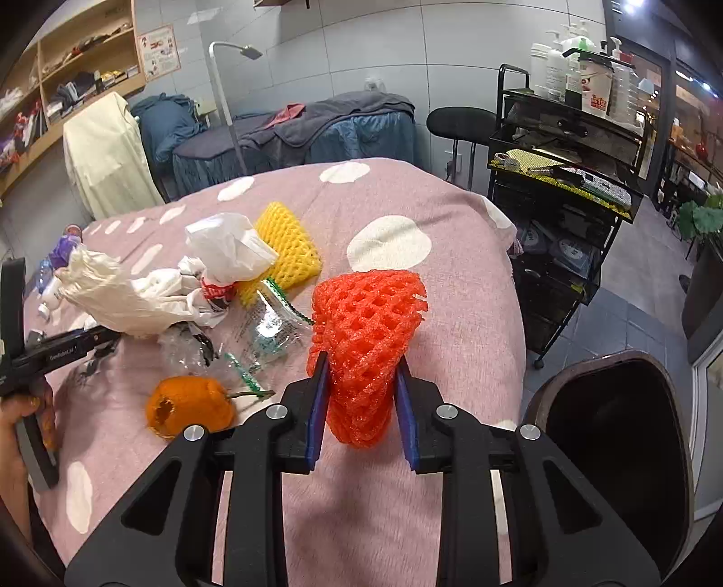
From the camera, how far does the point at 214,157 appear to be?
1.015 m

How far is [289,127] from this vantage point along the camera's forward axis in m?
0.710

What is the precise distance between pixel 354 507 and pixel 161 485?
91 mm

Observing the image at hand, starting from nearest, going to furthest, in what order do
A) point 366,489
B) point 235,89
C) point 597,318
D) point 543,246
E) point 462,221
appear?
point 366,489 → point 462,221 → point 543,246 → point 597,318 → point 235,89

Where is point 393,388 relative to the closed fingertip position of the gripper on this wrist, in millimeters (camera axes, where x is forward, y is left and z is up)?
(-24, -11, -1)

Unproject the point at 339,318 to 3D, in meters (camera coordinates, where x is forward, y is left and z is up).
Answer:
(0.119, 0.010, -0.011)

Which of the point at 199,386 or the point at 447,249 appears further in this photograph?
the point at 447,249

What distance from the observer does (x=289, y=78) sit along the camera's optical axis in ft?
4.426

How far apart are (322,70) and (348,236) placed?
5.026ft

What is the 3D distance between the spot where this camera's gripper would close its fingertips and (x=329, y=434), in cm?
4.7

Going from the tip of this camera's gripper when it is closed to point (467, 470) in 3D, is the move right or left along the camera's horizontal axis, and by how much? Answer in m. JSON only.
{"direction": "right", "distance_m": 0.023}

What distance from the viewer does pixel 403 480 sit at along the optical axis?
0.357 feet

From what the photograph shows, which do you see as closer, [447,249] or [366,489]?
[366,489]

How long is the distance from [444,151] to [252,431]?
130.4cm

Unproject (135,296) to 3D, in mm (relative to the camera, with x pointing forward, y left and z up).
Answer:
(126, 136, -3)

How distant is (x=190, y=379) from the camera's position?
15.8cm

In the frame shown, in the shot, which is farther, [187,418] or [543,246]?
[543,246]

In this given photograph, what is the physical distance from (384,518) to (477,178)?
111.2 cm

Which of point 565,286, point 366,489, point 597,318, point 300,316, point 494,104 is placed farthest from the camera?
point 597,318

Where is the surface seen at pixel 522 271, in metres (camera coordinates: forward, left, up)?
(0.566, -0.367, 0.048)

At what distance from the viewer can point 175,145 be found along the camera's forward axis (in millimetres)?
1506

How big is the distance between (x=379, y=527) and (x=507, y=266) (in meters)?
0.234

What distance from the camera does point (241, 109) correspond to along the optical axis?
1.876 meters

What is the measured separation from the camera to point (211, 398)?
0.158m

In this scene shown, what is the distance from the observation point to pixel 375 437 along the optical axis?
0.110 m

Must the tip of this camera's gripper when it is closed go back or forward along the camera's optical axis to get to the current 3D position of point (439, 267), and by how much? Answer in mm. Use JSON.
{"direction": "forward", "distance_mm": 76}

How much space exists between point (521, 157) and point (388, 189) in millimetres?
354
